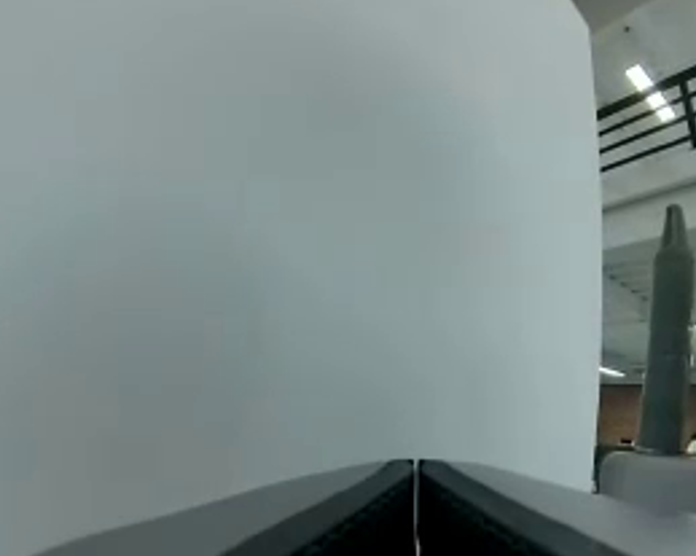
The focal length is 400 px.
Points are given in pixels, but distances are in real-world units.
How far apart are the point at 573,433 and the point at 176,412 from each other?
0.46 meters

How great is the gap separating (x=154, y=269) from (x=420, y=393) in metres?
0.24

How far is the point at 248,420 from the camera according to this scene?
11.46 inches

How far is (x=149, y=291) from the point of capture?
0.903ft

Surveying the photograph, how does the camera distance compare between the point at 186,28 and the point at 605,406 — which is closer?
the point at 186,28

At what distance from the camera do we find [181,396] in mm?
274

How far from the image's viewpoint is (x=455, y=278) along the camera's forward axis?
0.40 metres

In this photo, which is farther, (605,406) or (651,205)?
(605,406)

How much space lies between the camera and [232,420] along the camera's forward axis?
28.6cm

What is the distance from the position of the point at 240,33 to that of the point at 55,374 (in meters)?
0.31

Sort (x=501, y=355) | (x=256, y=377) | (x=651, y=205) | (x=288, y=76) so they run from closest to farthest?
(x=256, y=377) → (x=288, y=76) → (x=501, y=355) → (x=651, y=205)

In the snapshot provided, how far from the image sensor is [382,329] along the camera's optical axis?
0.35m

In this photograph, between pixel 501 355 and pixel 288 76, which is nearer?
pixel 288 76

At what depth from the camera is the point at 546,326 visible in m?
0.46

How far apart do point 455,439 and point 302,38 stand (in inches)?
16.47

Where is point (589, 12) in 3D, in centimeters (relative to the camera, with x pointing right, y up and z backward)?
(226.5, 261.9, -302.5)

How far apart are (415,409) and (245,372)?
0.511ft

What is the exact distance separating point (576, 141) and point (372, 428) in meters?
0.56

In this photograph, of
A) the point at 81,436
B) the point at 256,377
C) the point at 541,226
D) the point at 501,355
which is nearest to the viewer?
the point at 81,436

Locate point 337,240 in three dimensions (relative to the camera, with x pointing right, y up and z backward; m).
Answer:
(-0.010, 0.032, -0.348)

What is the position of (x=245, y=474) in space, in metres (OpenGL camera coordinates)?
(-0.077, -0.143, -0.283)

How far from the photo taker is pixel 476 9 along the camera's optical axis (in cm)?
50.5

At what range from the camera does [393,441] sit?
34.0 cm
